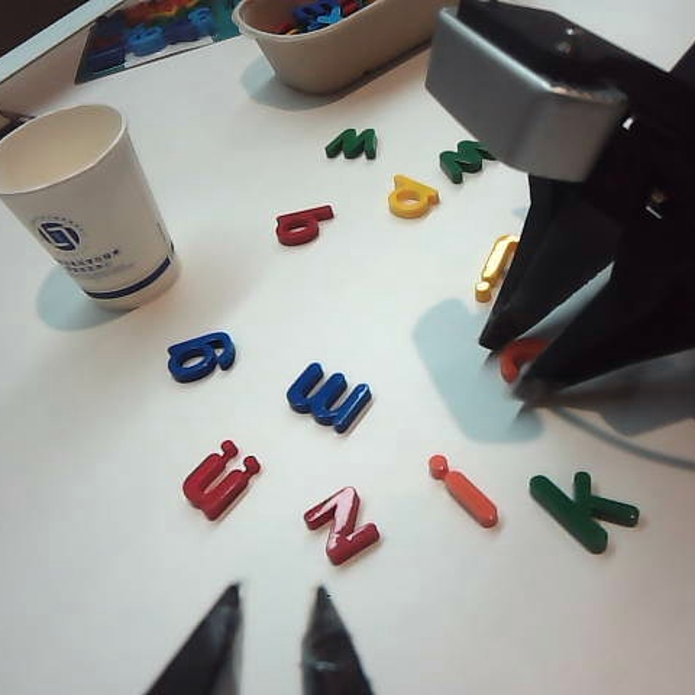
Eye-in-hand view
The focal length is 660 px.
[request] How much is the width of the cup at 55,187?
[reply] 0.061 m
